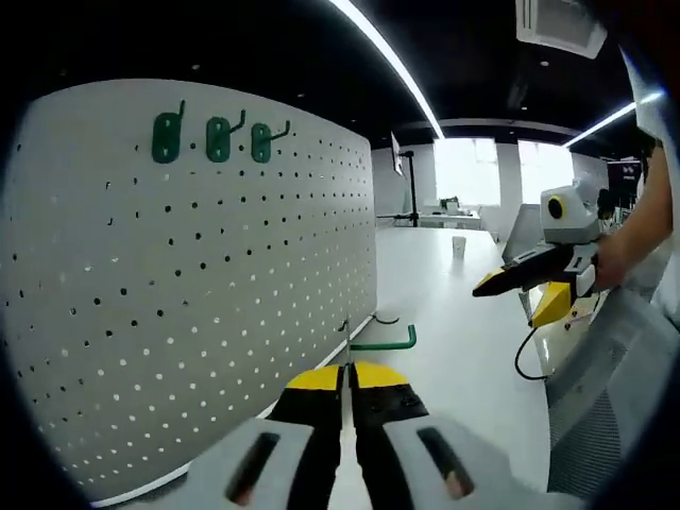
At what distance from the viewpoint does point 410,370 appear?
0.304 m

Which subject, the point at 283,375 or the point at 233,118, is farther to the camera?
the point at 283,375

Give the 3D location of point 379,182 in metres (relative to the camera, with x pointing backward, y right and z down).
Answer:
(-5.371, 0.918, -1.938)

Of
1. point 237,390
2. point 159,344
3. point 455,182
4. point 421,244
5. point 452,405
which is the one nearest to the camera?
point 159,344

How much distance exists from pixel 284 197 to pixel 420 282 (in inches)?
21.25

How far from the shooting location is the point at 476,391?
0.233 m

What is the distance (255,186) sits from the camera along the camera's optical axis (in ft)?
0.670

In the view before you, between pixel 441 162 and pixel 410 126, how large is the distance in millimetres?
1281

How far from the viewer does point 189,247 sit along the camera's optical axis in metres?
0.153

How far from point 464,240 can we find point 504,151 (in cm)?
585.7

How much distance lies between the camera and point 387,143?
5.113m

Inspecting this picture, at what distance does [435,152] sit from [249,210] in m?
6.188

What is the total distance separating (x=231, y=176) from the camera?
17.8cm

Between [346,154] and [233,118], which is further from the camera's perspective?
[346,154]

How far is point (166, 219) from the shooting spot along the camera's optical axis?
132mm

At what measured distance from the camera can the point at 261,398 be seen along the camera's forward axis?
0.224 metres

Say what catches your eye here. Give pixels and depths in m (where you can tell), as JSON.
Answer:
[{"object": "pegboard", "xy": [191, 299], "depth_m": 0.157}, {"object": "green hook", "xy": [385, 345]}]

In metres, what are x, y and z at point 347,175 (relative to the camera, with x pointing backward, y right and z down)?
(-0.350, 0.008, -0.136)
